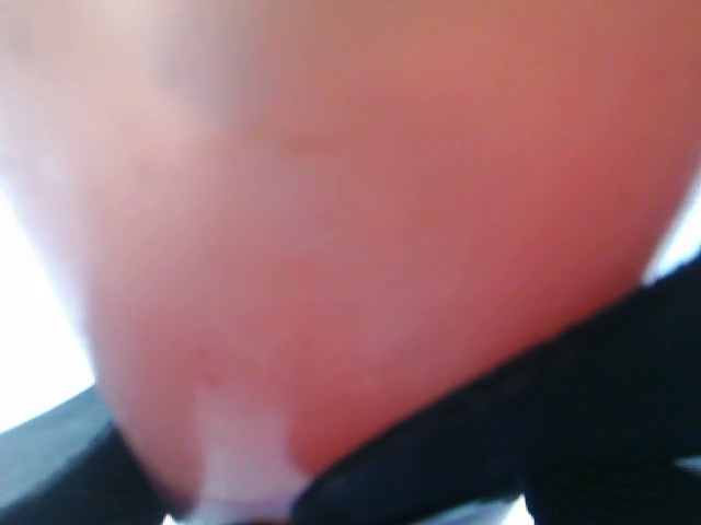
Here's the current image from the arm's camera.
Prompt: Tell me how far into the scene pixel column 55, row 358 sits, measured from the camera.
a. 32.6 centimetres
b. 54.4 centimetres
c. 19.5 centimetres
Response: c. 19.5 centimetres

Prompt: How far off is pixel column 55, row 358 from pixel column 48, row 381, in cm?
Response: 0.9 centimetres

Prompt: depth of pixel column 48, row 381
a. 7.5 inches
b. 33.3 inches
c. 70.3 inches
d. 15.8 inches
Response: a. 7.5 inches

